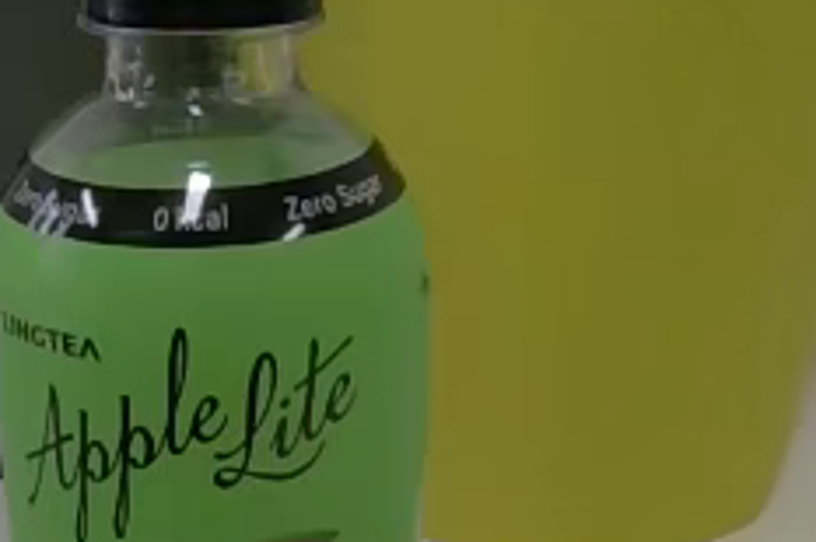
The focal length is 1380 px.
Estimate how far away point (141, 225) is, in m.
0.167
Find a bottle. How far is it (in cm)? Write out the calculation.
Pixel: (208, 533)
Endpoints: (5, 486), (422, 486)
Size in the image = 422 − 5 = 417 px
Actual size ≈ 5.8 cm
Depth = focal length × actual size ÷ size in the image = 1380 × 5.8 ÷ 417 = 19.2 cm
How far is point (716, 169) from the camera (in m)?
0.349
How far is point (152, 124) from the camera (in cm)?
17.1
